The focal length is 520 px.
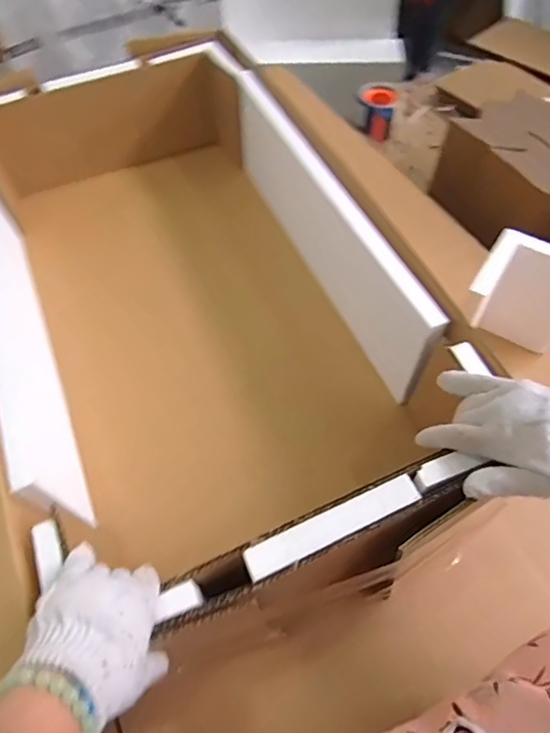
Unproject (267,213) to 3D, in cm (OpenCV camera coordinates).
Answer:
(-1.4, -26.8, 92.0)

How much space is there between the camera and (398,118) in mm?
1233

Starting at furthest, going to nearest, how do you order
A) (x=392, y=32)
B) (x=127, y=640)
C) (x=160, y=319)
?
(x=392, y=32)
(x=160, y=319)
(x=127, y=640)

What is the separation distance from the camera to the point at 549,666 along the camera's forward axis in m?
0.284

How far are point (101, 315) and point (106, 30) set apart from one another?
43.39 inches

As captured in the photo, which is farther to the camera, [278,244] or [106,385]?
[278,244]

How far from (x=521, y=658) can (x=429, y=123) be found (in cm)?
118.8

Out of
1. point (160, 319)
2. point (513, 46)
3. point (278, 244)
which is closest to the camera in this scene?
point (160, 319)

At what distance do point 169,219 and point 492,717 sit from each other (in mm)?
862

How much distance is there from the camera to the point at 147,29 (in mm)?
1486

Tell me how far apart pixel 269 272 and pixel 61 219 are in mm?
391

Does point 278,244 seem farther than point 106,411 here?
Yes

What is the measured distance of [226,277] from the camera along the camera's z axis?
851 mm

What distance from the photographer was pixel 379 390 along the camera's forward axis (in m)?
0.711

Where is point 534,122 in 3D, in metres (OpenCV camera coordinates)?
(0.453, -0.426, 0.938)

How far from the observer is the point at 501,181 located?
0.877 m

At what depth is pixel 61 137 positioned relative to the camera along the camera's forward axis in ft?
2.931

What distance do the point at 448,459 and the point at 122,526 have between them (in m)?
0.366

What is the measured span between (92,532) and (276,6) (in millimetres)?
2015

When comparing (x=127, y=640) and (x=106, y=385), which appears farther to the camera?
(x=106, y=385)

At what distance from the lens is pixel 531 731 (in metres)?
0.246

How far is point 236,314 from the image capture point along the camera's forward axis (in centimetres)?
79.8

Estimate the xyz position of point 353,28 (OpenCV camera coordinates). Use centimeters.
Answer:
(28.2, -122.5, 192.6)
